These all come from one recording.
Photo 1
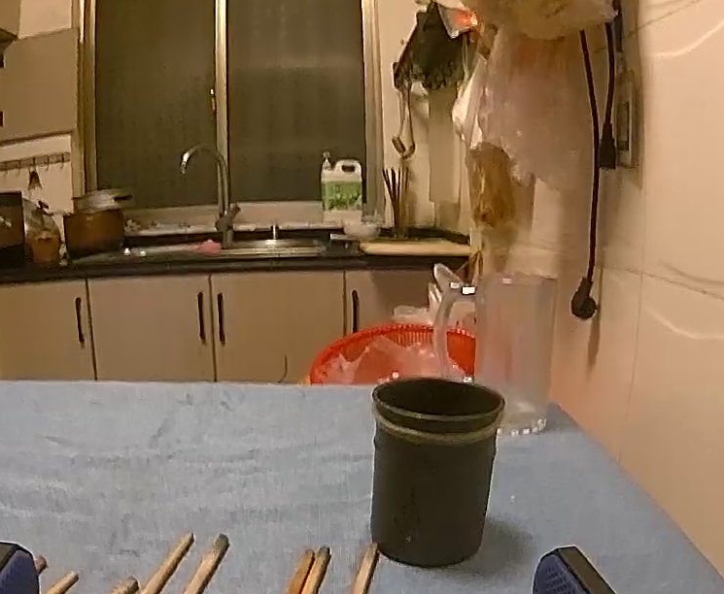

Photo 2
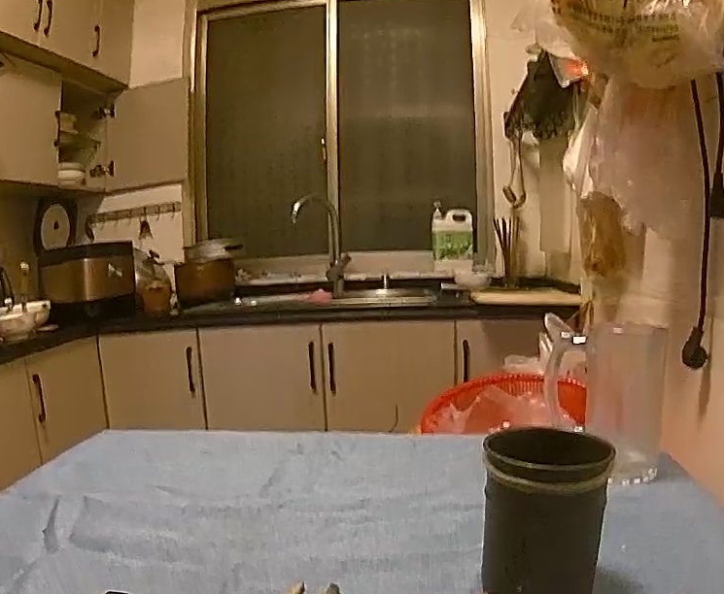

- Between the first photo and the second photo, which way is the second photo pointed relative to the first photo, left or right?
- Left.
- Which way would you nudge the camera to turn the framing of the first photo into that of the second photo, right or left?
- Left.
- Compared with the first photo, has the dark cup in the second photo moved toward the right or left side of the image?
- Right.
